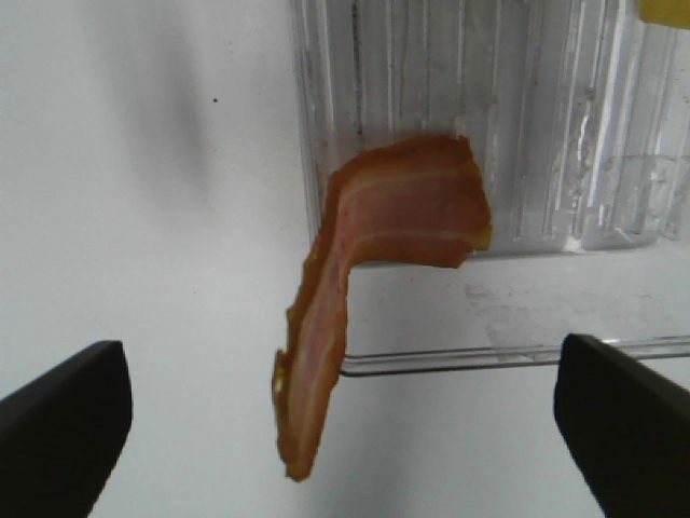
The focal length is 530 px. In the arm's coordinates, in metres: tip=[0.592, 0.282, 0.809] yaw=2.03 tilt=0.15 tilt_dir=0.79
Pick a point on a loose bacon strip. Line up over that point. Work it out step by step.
Loose bacon strip: at (378, 212)
Where the gripper would land: (340, 342)
Gap right in the image ~ 0.016 m
Gap up in the image ~ 0.008 m
Image right, in the arm's axes = (cos(yaw), sin(yaw)) = (cos(2.03), sin(2.03)) = (-0.443, 0.896)
Image up, in the arm's axes = (-sin(yaw), cos(yaw)) = (-0.896, -0.443)
Move = gap right * image right + gap up * image up = 0.016 * (-0.443, 0.896) + 0.008 * (-0.896, -0.443) = (-0.014, 0.011) m
Target = tip + move = (0.592, 0.282) + (-0.014, 0.011) = (0.578, 0.293) m
Length of the move = sqrt((-0.014)**2 + 0.011**2) = 0.018 m
Lined up before the move (within 0.02 m)? 0.018 < 0.02, so yes
